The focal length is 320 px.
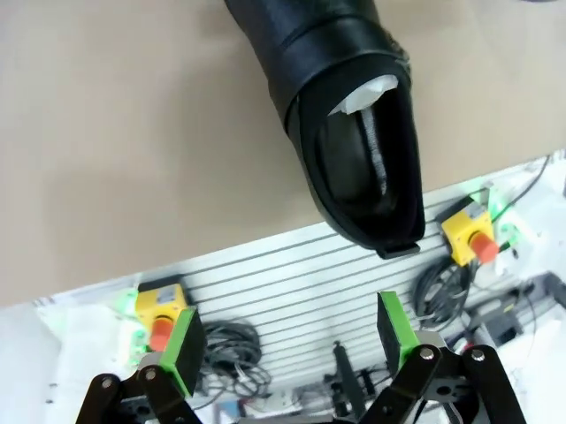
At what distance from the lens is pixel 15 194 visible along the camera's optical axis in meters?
0.215

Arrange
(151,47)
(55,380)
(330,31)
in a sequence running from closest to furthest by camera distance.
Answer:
(330,31) → (151,47) → (55,380)

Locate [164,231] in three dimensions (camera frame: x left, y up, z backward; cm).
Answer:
(10.5, -1.3, -26.3)

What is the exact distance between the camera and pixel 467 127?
25.8 cm

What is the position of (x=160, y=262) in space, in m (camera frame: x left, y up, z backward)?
(0.116, -0.042, -0.279)

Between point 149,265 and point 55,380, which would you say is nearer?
point 149,265

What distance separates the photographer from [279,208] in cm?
27.0

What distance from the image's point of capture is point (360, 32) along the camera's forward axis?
0.129 meters

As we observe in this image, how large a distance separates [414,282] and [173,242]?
449mm

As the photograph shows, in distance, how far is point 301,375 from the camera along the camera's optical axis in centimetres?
65.4

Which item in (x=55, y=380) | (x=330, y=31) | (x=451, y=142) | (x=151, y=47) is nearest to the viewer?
(x=330, y=31)

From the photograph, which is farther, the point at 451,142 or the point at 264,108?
the point at 451,142

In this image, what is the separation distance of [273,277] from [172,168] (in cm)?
29.2

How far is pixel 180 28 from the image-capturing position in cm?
18.4

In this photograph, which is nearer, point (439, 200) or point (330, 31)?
point (330, 31)

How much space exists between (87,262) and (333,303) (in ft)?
1.321

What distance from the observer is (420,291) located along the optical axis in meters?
0.537

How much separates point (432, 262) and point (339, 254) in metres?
0.190

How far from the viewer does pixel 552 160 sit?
0.456 meters

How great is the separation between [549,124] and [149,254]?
45.0 cm

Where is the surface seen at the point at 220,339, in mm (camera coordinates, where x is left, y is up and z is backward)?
(114, -214, -525)

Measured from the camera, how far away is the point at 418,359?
88 millimetres

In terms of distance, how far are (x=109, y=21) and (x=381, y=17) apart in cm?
19.6
